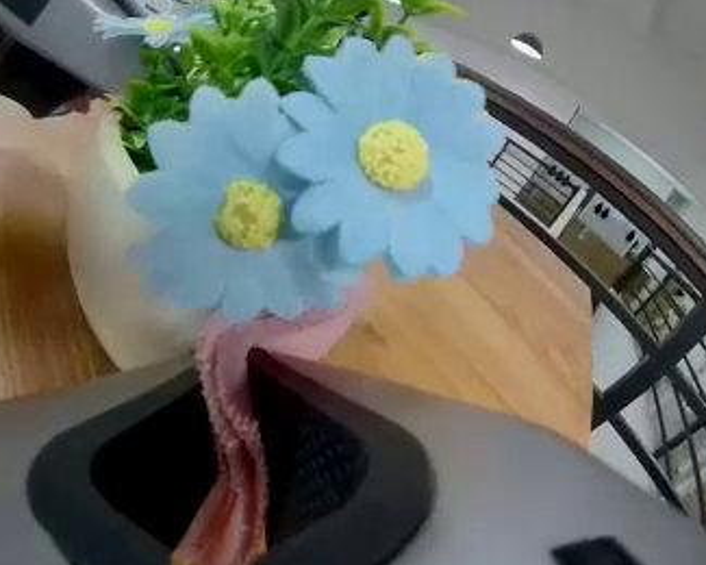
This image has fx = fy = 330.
The 3D distance between point 526,287 and point 101,55 comes to 51 centimeters.
Looking at point 101,55 and point 418,285, the camera sits closer to point 101,55.
The distance between the lens and point 435,333 is 27 centimeters.
Point 526,287 has a depth from the camera of 46 centimeters.
The camera is separated from point 470,314 by 32 centimeters.
The distance from point 418,285 to point 509,266 is 25 centimeters.
Looking through the camera, point 509,266 is about 49 centimeters away.
